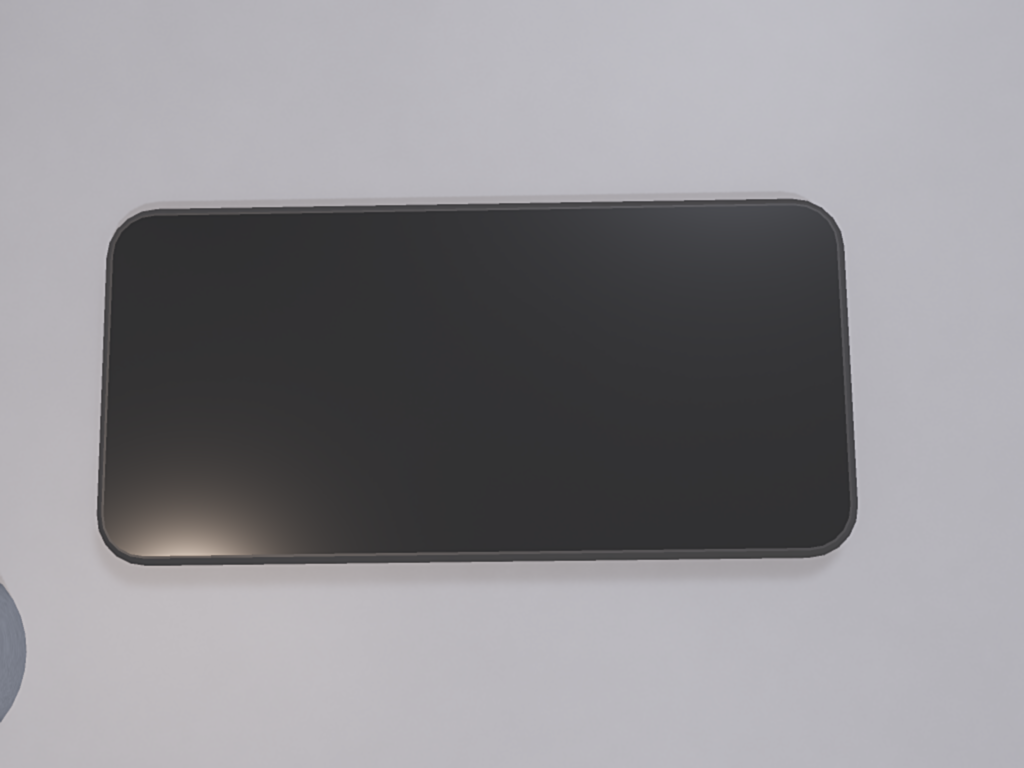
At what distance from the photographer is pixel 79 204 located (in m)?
0.27

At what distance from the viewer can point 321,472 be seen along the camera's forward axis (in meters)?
0.25

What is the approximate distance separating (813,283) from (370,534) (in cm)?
10.5

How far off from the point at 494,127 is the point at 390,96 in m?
0.02

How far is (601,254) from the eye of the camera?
258 millimetres

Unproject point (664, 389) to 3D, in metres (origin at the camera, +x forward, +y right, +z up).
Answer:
(0.254, 0.031, -0.001)

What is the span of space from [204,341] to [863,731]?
6.18 inches

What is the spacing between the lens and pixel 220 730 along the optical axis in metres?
0.25

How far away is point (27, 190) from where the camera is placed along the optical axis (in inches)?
10.68

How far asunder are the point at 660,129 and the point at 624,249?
3.2cm

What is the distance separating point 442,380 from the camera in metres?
0.26

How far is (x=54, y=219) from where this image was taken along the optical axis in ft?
0.89

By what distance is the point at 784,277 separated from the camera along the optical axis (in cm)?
25.7

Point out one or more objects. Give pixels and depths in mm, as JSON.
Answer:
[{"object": "phone", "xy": [476, 384], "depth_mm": 255}]

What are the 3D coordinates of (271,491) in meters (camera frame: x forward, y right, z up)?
(0.252, -0.049, -0.022)
